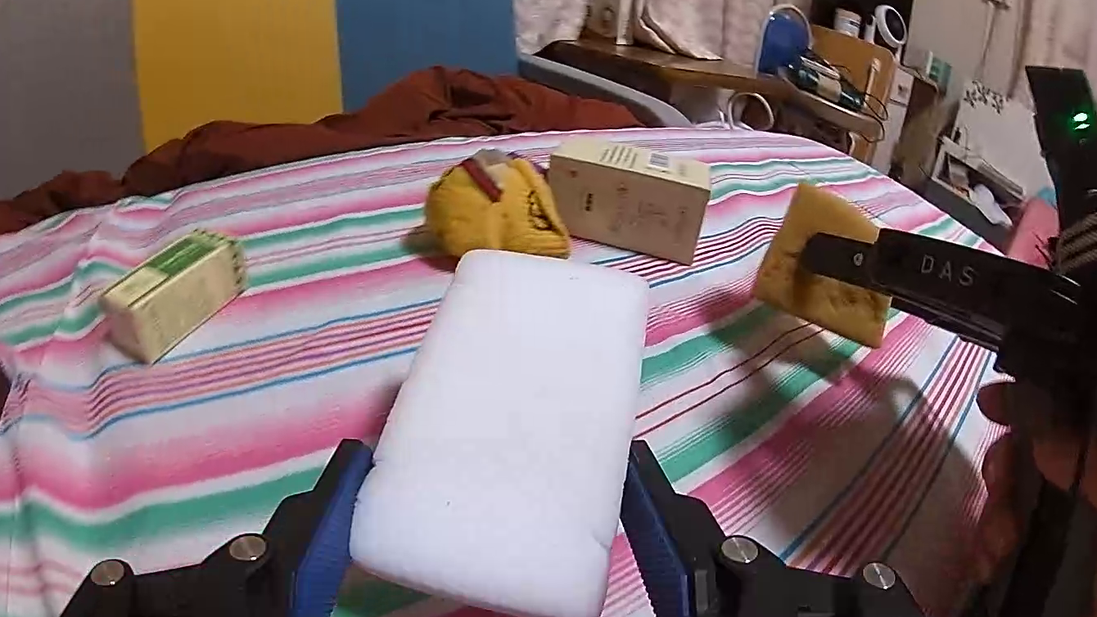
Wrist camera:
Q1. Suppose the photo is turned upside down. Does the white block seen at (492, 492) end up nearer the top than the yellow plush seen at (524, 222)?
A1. yes

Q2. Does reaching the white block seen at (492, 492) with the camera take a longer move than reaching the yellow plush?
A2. no

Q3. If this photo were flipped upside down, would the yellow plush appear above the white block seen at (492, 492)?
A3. no

